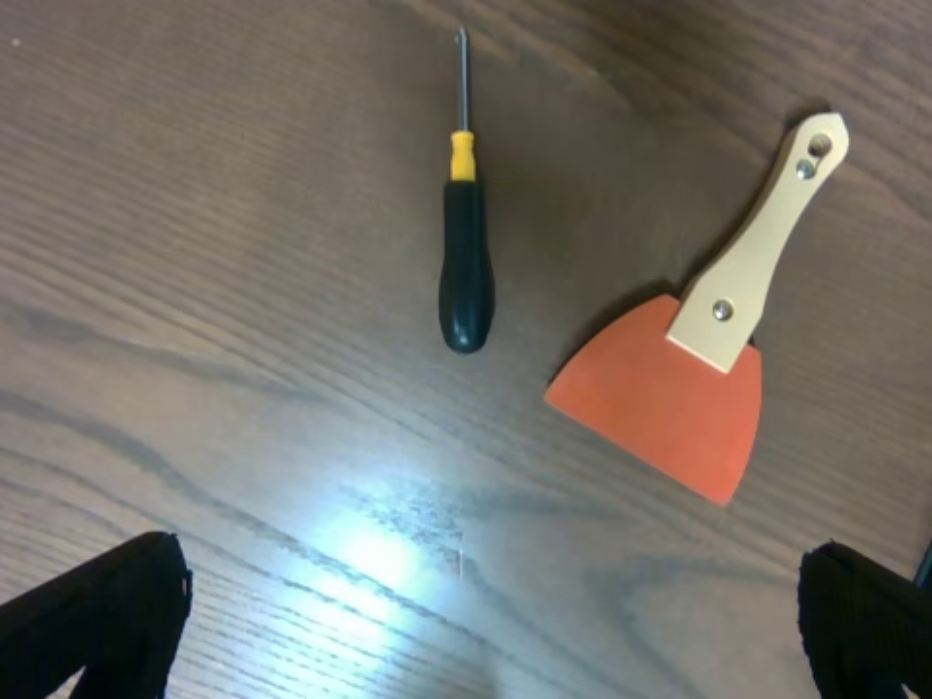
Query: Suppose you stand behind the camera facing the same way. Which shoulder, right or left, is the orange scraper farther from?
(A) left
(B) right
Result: (A) left
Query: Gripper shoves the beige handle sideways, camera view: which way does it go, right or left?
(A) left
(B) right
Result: (B) right
